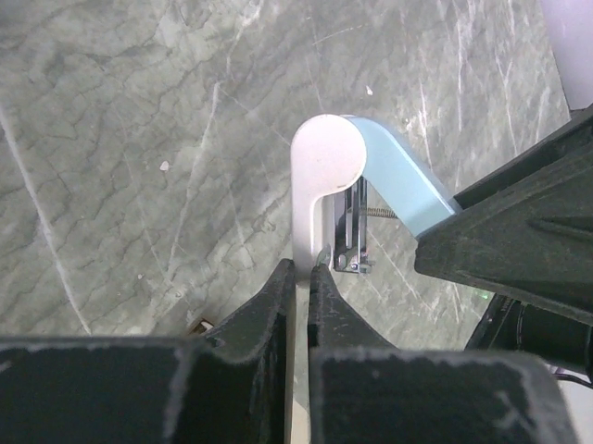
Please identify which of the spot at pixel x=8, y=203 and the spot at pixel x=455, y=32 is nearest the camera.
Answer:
The spot at pixel x=8, y=203, it seems.
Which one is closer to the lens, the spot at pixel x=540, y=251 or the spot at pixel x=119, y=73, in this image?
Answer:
The spot at pixel x=540, y=251 is closest.
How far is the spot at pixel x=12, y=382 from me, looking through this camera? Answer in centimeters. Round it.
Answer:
3 cm, roughly.
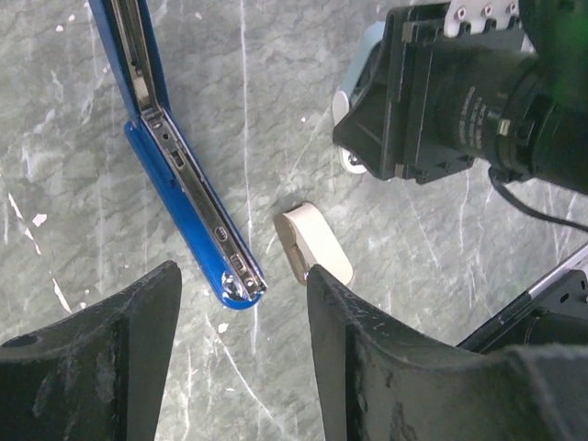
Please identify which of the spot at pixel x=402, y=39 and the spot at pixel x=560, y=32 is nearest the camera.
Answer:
The spot at pixel x=560, y=32, it seems.
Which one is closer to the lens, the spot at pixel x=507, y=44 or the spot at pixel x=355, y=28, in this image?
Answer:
The spot at pixel x=507, y=44 is closest.
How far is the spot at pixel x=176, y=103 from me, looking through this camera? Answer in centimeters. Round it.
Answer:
27 cm, roughly.
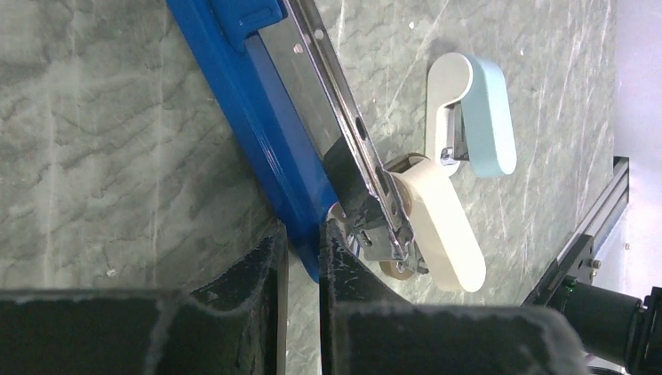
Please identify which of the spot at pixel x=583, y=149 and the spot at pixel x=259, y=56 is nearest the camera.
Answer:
The spot at pixel x=259, y=56, it seems.
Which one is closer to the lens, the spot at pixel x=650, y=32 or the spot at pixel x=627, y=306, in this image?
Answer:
The spot at pixel x=627, y=306 is closest.
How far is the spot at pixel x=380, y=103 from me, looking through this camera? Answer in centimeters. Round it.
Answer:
19 cm, roughly.
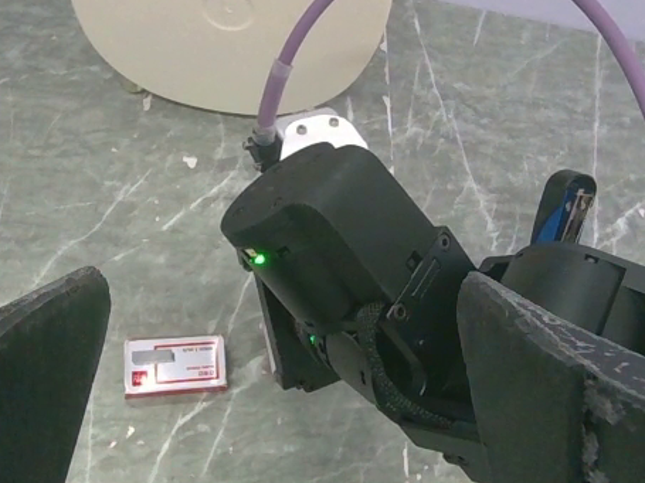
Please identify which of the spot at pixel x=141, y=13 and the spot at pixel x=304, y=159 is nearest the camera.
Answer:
The spot at pixel x=304, y=159, it seems.
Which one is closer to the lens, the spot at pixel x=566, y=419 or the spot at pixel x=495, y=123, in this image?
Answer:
The spot at pixel x=566, y=419 is closest.
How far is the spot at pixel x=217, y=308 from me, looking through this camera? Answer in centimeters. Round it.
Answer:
46 cm, roughly.
